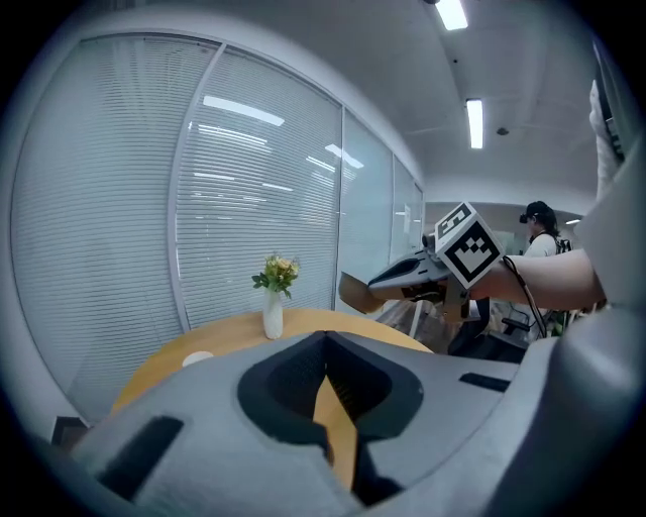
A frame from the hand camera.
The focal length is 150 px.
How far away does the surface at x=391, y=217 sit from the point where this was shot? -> roughly 187.0 cm
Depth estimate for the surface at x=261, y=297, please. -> roughly 87.0 cm
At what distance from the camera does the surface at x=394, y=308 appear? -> roughly 237.4 cm
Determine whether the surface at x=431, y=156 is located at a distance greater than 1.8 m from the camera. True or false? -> true
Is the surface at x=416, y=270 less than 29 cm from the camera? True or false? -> true
